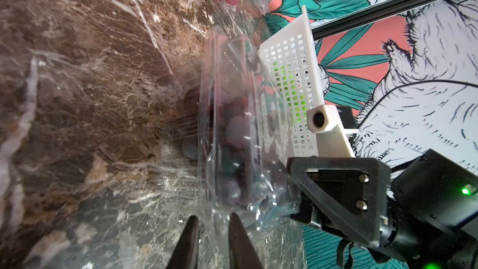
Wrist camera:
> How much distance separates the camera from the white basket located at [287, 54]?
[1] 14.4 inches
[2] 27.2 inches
1
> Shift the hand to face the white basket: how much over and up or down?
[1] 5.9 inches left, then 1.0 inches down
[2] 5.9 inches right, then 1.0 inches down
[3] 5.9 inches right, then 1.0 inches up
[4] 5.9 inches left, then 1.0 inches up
3
